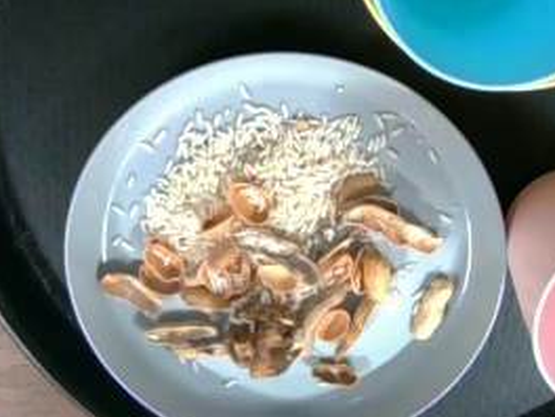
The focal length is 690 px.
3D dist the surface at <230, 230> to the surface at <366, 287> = 64 millimetres
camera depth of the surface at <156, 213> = 298 millimetres
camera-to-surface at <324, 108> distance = 279 millimetres
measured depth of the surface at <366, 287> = 298 millimetres
